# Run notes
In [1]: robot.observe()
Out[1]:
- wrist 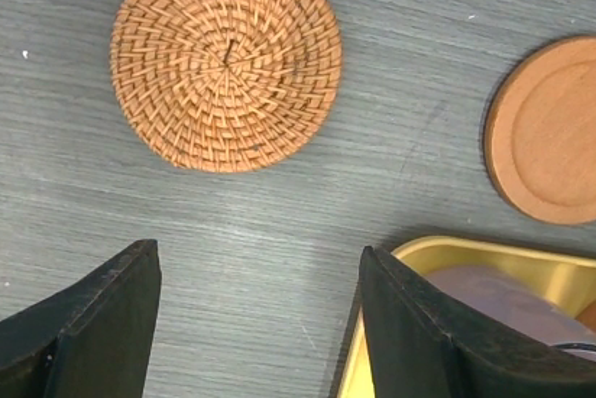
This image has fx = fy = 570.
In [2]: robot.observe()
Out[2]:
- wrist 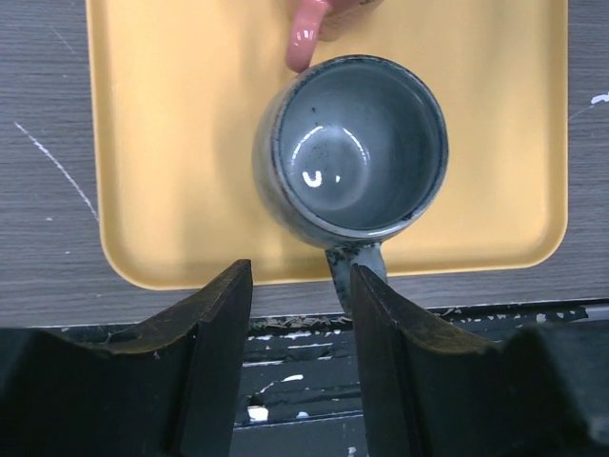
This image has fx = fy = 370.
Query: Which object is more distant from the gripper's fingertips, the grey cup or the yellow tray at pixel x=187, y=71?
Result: The yellow tray.
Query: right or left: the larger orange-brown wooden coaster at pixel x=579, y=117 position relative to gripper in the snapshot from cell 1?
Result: Right.
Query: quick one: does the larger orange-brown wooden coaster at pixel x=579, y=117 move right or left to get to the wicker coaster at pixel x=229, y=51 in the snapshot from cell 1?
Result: Left.
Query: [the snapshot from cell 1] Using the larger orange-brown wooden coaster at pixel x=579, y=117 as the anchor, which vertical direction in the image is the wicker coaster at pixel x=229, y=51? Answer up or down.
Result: Up.
